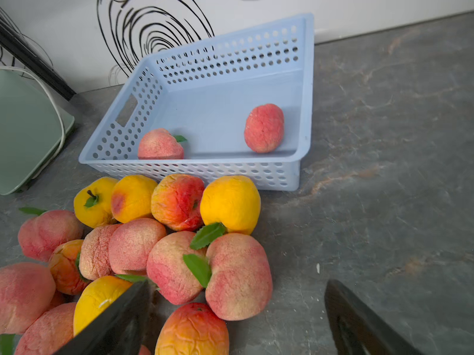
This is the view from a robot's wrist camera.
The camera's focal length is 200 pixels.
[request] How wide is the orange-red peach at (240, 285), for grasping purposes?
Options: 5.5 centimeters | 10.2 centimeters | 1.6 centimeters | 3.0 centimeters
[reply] 5.5 centimeters
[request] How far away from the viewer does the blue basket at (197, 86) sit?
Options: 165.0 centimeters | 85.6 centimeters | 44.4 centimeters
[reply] 44.4 centimeters
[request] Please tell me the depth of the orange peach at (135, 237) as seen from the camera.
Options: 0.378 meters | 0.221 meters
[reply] 0.221 meters
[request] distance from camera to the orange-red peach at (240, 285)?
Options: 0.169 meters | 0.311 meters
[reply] 0.169 meters
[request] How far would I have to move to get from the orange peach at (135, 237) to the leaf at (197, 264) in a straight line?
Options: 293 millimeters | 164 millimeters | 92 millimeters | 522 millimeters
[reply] 92 millimeters
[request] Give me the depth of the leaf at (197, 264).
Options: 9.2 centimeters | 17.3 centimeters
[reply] 17.3 centimeters
